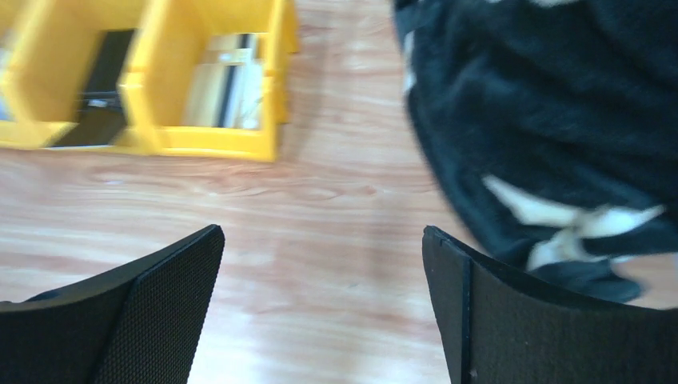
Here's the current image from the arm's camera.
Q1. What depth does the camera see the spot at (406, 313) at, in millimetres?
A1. 286

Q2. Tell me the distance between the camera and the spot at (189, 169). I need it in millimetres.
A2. 345

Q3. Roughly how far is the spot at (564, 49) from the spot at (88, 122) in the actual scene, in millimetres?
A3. 385

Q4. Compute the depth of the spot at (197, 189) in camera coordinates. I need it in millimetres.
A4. 338

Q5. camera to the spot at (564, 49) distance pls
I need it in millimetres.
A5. 181

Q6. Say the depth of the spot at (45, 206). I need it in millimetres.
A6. 344

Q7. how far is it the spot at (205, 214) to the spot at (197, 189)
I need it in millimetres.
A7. 29

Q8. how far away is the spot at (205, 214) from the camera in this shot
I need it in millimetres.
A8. 328

